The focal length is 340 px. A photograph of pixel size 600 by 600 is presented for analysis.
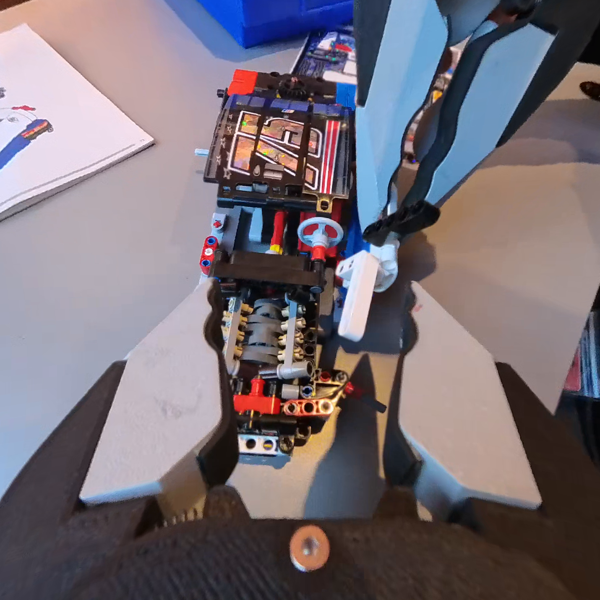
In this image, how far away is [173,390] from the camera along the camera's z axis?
8.1cm

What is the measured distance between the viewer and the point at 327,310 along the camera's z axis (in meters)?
0.187

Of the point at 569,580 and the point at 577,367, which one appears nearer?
the point at 569,580

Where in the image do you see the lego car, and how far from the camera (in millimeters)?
[280, 249], 184 millimeters

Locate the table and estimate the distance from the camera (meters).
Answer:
[63, 301], 0.206 meters

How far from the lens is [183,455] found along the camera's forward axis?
6.6cm

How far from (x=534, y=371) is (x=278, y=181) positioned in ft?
0.609

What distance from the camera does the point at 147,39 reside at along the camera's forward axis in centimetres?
34.6

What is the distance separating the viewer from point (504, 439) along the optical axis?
0.067m

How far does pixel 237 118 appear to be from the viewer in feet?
0.623

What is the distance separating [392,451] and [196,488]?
4.1 cm

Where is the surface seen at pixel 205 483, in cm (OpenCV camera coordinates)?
(-1.9, 3.8, 6.9)

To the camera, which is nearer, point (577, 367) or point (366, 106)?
point (366, 106)

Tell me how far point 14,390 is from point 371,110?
222 millimetres

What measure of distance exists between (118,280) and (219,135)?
0.107m

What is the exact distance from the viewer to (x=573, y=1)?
124 mm

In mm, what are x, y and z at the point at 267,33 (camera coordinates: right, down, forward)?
(-30, -258, 341)

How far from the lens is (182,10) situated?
1.237 ft

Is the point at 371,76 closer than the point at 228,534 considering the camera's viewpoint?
No
